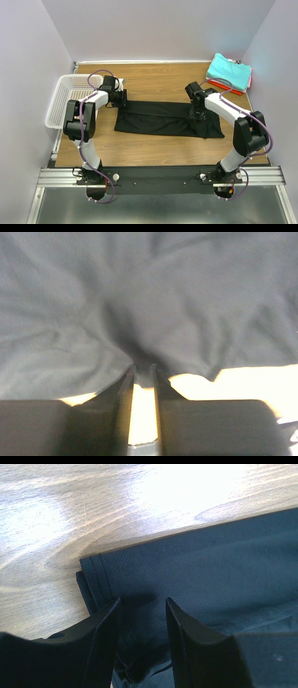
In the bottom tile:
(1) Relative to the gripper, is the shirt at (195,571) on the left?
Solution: Nope
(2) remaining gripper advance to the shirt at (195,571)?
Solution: 2.9 centimetres
